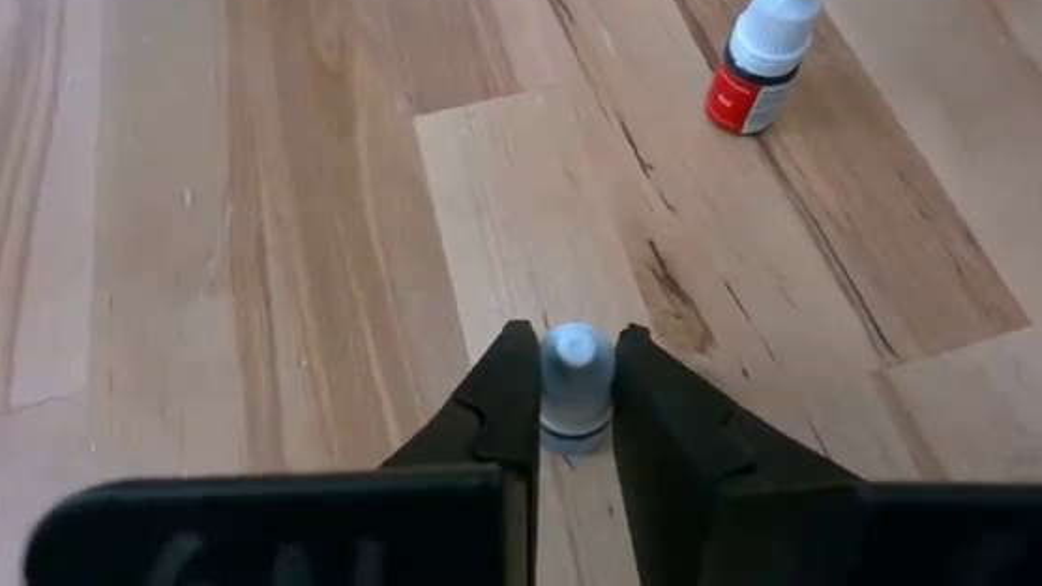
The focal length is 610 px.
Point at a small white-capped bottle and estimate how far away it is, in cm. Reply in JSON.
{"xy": [776, 23], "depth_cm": 13.5}
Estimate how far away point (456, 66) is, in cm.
17.8
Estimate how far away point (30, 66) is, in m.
0.179
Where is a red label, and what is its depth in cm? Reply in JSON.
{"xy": [733, 92], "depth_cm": 15.4}
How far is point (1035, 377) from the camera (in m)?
0.138
